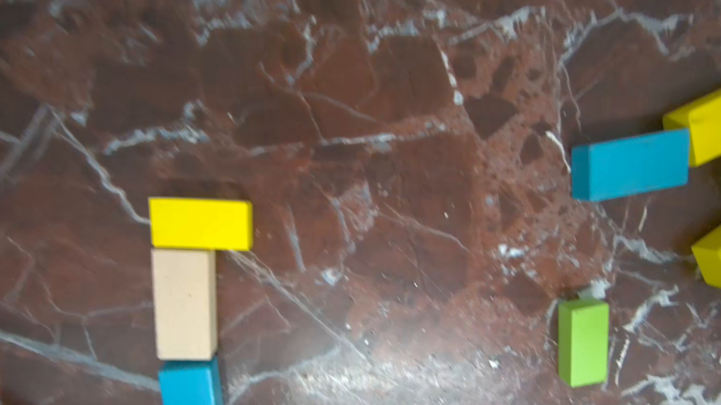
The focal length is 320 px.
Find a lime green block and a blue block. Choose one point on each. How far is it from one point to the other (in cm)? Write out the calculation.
Lime green block: pixel (585, 314), depth ≈ 20.0 cm
Blue block: pixel (630, 166), depth ≈ 18.3 cm
Gap across the image ≈ 8.3 cm
Depth gap = 20.0 − 18.3 = 1.7 cm
Total distance = √(gap across the image² + depth gap²) = √(8.3² + 1.7²) = 8.5 cm
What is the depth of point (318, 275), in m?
0.20
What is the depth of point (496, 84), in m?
0.18
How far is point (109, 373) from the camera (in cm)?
19.6
